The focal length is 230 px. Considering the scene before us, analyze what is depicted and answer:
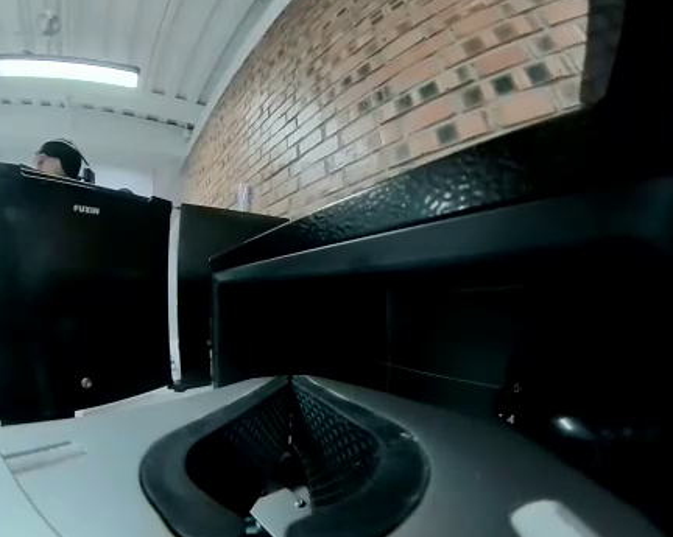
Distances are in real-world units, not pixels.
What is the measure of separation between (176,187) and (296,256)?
121.36 inches

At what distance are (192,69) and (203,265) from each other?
223.2cm

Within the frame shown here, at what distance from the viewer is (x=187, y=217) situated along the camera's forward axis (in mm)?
511

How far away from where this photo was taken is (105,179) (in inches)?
69.29

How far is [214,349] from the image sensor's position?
24.7 centimetres

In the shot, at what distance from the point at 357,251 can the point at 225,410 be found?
78mm

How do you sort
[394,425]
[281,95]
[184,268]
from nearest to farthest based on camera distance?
[394,425] < [184,268] < [281,95]

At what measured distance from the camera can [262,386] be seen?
0.091m

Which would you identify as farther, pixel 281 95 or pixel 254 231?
pixel 281 95

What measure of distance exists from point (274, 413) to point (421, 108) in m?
0.596

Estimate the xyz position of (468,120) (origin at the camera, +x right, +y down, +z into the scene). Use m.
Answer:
(0.267, -0.281, 0.398)

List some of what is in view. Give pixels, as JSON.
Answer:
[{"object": "fridge", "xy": [491, 288]}]

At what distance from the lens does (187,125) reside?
6.805 feet

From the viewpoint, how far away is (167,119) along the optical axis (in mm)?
1950

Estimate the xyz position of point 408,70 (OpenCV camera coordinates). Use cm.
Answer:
(19.4, -46.8, 46.7)

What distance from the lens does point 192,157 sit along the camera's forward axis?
1907mm

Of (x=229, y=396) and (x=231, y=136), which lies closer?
(x=229, y=396)

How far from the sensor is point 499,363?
1.044 ft
